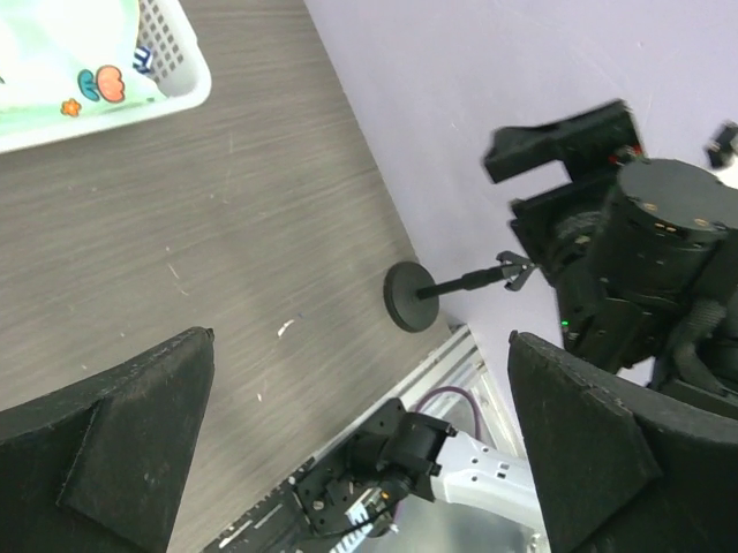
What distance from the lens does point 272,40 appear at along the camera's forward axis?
0.701m

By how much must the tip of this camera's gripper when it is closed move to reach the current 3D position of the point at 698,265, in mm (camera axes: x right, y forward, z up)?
(162, 89, 24)

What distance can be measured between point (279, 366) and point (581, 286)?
0.395m

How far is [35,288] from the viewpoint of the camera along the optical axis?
0.445 meters

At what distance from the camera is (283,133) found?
26.69 inches

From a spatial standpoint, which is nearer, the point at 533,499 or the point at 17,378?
the point at 17,378

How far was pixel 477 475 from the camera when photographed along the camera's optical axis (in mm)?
499

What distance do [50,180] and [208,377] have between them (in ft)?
1.420

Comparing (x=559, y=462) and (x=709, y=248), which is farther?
(x=709, y=248)

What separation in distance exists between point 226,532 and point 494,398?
50.2 cm

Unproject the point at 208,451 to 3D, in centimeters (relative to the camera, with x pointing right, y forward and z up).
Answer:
(-16.8, 51.7, -18.2)

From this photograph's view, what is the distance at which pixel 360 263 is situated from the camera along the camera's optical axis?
722 millimetres

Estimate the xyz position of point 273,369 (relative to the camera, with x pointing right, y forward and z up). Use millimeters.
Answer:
(-112, 590, -110)

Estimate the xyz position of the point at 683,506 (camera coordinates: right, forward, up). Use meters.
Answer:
(0.043, 0.067, -0.031)

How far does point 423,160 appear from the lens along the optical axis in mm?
779

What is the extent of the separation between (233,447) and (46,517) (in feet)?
1.630

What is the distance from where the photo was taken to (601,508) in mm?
90

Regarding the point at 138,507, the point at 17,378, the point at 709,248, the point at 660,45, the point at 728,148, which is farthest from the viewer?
the point at 660,45

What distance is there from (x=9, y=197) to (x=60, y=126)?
11.0 cm

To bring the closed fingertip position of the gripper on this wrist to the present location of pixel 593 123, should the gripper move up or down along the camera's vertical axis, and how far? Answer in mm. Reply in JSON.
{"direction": "up", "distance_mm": 119}

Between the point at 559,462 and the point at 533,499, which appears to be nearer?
the point at 559,462

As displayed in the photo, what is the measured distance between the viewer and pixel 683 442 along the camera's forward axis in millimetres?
67

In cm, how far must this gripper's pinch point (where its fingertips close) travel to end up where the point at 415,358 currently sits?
61.9

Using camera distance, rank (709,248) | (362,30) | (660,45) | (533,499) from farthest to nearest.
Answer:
(362,30) > (660,45) > (533,499) > (709,248)

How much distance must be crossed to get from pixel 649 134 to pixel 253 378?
21.13 inches

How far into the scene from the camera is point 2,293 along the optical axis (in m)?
0.429

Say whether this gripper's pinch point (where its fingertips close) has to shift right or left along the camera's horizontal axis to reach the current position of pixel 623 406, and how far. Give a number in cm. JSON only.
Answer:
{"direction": "right", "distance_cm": 4.7}
